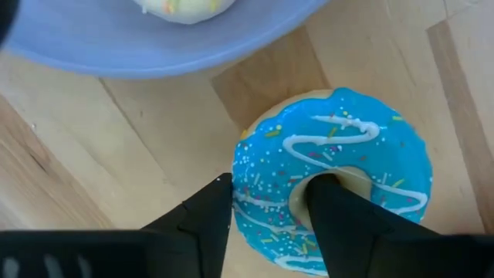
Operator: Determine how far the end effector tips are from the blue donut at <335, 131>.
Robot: Roughly 0.038 m.
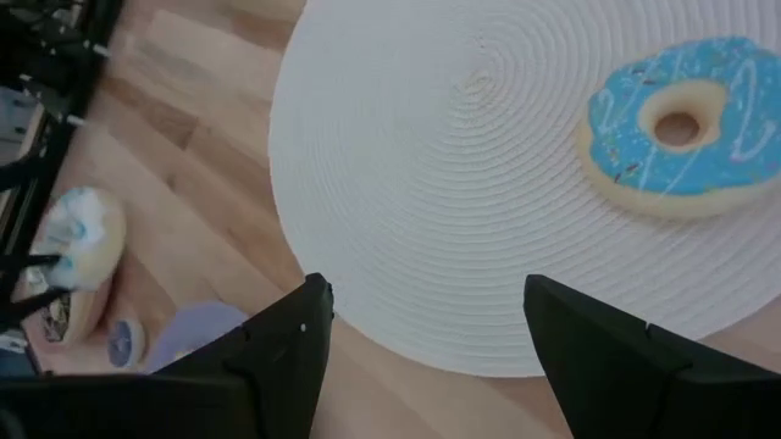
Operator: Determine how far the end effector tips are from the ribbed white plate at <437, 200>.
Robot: Roughly 0.151 m.
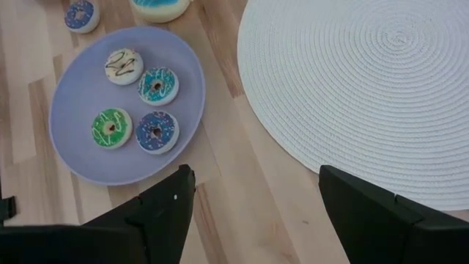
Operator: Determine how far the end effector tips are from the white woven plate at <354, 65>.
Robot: Roughly 0.223 m.
